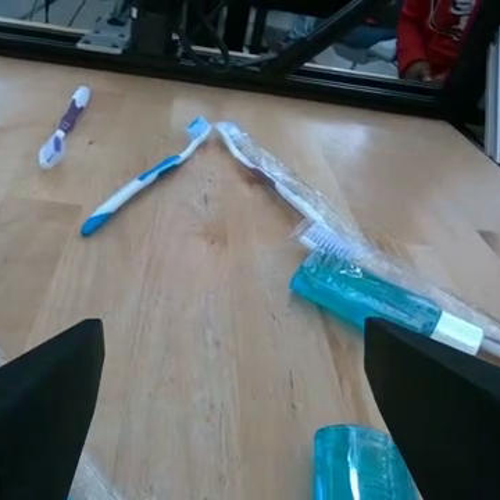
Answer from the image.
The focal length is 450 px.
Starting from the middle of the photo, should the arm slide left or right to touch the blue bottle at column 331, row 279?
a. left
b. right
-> b
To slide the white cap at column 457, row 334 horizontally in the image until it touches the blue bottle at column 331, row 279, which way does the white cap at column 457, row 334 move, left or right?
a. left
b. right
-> a
